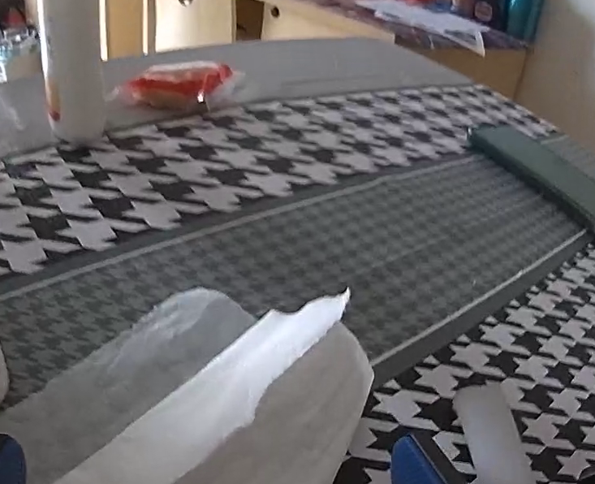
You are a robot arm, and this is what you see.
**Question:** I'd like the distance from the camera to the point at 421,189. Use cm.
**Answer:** 32.2 cm

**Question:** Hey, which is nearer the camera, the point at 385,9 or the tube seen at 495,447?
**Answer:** the tube seen at 495,447

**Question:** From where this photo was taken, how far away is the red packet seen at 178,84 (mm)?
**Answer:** 355 mm

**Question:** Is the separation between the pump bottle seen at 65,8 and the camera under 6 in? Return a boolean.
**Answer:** false

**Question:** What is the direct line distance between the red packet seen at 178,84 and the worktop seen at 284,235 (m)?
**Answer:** 0.171 m

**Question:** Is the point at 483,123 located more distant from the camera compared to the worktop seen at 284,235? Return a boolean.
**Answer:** true

